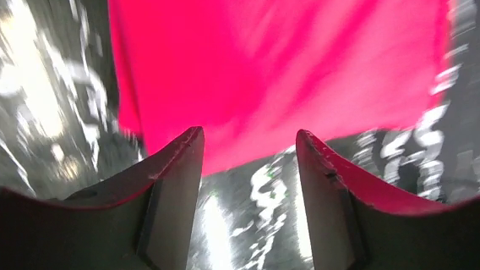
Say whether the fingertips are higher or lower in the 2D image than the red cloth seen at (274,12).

lower

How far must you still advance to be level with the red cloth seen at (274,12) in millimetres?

88

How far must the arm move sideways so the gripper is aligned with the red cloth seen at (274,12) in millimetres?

14 right

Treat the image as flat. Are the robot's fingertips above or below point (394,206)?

above

